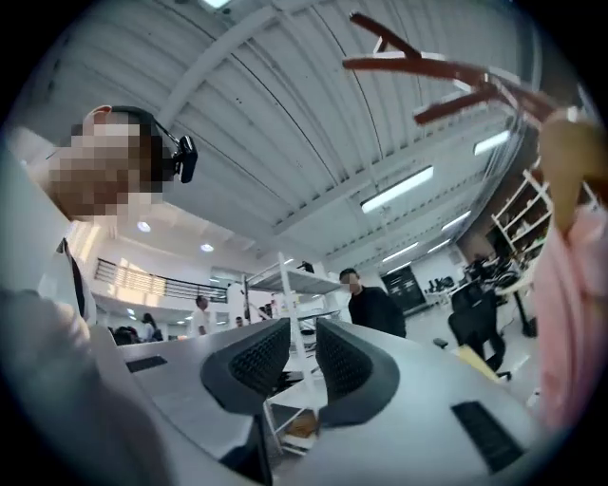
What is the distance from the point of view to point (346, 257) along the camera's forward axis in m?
3.704

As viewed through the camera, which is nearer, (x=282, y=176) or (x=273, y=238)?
(x=282, y=176)

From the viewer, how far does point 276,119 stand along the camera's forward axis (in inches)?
42.49

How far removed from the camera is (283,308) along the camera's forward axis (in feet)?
3.989

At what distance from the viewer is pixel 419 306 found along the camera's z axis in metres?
4.757

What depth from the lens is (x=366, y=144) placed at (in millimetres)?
1448

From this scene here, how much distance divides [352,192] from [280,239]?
1.342 meters

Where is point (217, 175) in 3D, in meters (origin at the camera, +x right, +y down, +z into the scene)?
(-0.964, -0.776, 1.378)

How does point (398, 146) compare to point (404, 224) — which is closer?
point (398, 146)

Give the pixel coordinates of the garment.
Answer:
[574, 312]

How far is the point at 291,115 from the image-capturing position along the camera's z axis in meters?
1.075

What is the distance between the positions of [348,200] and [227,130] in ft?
6.110

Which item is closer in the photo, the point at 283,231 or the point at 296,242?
the point at 283,231

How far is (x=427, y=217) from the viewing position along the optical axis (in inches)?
118.97

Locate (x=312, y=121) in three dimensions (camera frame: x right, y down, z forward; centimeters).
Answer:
(8.3, -120.8, 115.3)

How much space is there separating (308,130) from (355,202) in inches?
54.39

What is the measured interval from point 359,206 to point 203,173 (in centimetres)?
231.8

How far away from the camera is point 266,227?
2177 millimetres
